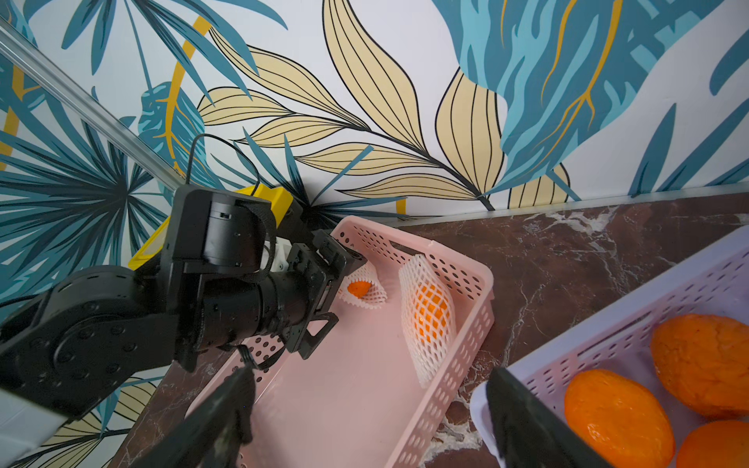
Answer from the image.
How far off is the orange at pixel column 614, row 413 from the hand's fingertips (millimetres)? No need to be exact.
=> 218
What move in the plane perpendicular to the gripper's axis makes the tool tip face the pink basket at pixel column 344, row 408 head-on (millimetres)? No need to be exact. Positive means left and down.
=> (+31, +247)
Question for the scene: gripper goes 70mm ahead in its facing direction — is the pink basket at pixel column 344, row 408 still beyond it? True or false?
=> True.
